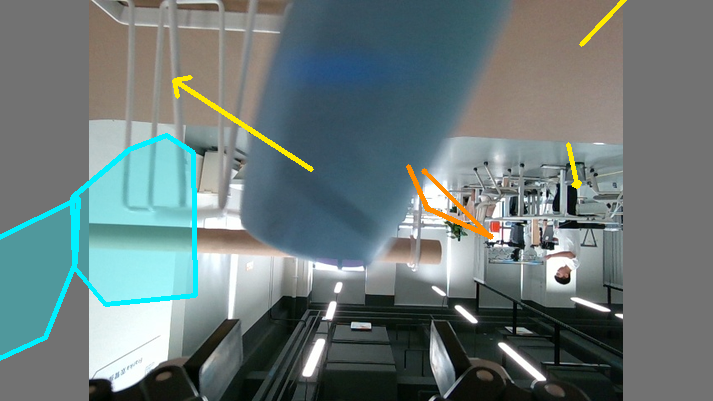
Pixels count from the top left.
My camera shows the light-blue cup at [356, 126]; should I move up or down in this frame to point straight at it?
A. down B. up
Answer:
B.
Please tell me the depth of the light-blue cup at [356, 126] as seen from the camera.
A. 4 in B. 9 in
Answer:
A.
